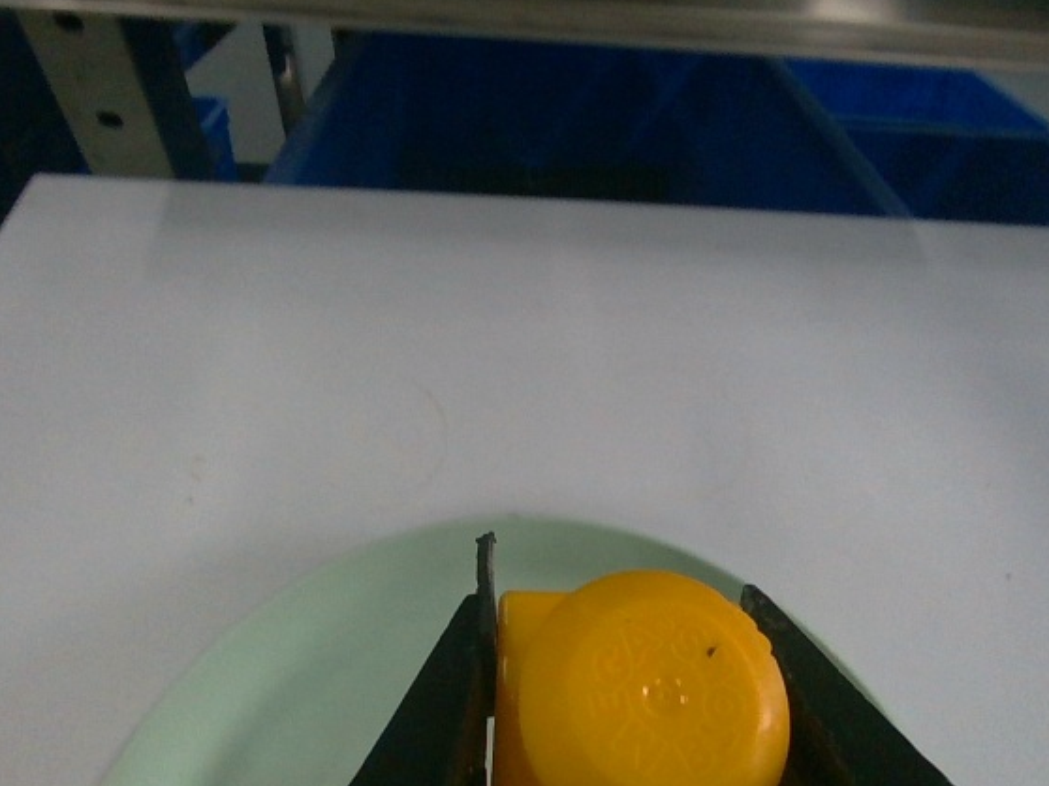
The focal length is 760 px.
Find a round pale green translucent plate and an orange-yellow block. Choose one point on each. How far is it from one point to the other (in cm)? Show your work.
Round pale green translucent plate: pixel (256, 739), depth ≈ 17.6 cm
Orange-yellow block: pixel (641, 719), depth ≈ 6.9 cm
Gap across the image ≈ 8.6 cm
Depth gap = 17.6 - 6.9 = 10.7 cm
Total distance = sqrt(gap across the image^2 + depth gap^2) = sqrt(8.6^2 + 10.7^2) = 13.7 cm
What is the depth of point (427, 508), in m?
0.221
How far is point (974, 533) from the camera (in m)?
0.232
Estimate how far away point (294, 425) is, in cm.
23.6
